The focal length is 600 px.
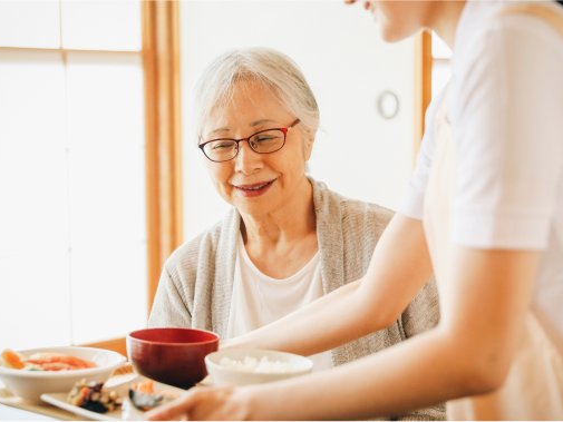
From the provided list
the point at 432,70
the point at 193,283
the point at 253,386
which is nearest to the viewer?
the point at 253,386

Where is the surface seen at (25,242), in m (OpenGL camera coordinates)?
(-1.66, -0.20, -3.94)

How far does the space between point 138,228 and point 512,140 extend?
402 cm

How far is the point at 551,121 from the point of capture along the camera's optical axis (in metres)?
0.60

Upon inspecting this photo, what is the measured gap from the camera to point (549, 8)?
2.04ft

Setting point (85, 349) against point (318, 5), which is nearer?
point (85, 349)

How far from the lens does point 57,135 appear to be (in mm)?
4024

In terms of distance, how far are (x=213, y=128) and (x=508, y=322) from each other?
49.0 inches

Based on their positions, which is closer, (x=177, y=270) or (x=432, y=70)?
(x=177, y=270)

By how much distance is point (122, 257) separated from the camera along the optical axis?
434 centimetres

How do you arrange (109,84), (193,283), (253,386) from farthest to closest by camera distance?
(109,84) → (193,283) → (253,386)

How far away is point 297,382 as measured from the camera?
74cm

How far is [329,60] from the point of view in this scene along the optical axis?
4007 millimetres

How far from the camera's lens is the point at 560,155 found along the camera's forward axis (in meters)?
0.61

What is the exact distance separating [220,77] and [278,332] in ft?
2.63

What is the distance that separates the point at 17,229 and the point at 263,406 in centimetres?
359

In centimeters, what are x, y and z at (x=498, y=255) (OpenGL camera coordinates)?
(22, -5, -61)

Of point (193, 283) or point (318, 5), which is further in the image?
point (318, 5)

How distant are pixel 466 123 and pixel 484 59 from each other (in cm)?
7

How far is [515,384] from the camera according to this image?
0.78 m

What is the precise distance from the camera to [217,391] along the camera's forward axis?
800mm

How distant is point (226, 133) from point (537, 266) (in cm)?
118

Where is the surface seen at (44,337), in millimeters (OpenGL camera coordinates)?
(-1566, -839, -4005)
